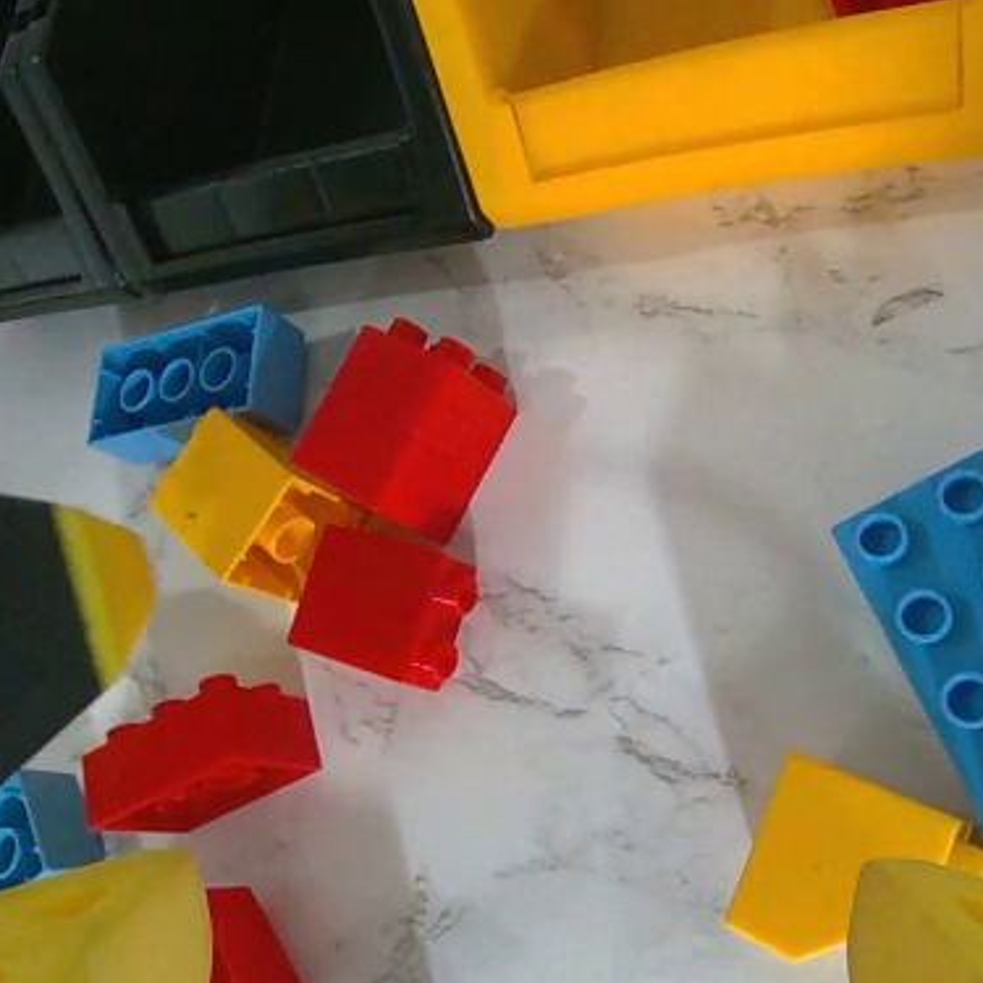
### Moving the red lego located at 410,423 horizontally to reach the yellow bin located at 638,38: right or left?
right

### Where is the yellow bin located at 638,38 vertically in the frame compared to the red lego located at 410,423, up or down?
up

